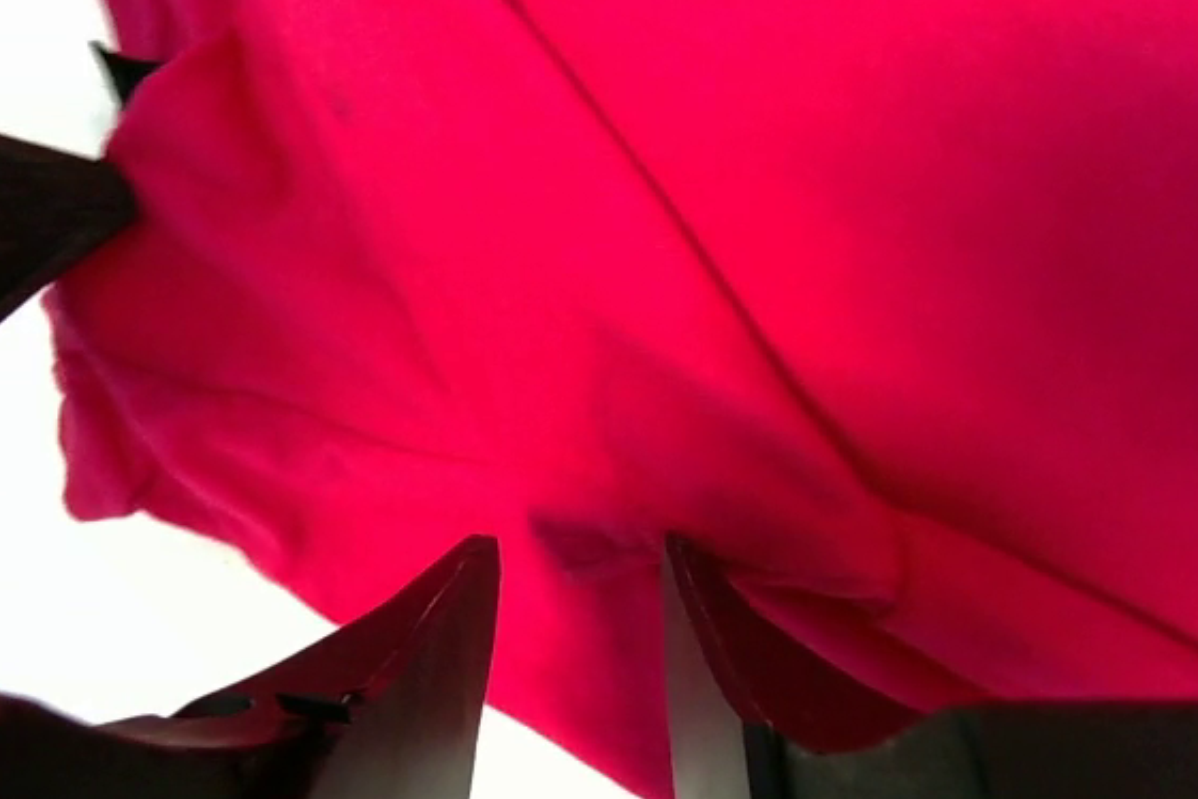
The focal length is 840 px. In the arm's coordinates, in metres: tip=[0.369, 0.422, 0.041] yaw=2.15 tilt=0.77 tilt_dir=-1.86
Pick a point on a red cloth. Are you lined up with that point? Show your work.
Red cloth: pixel (861, 265)
Where the gripper would land if lowered vertically: (625, 528)
Gap right in the image ≈ 0.040 m
Gap up in the image ≈ 0.052 m
Image right, in the arm's axes = (cos(yaw), sin(yaw)) = (cos(2.15), sin(2.15)) = (-0.547, 0.837)
Image up, in the arm's axes = (-sin(yaw), cos(yaw)) = (-0.837, -0.547)
Move = gap right × image right + gap up × image up = 0.040 × (-0.547, 0.837) + 0.052 × (-0.837, -0.547) = (-0.065, 0.005) m
New position = tip + move = (0.369, 0.422) + (-0.065, 0.005) = (0.304, 0.427) m
Length of the move = √((-0.065)² + 0.005²) = 0.065 m
Lined up (within 0.02 m)? 0.065 ≥ 0.02, so no
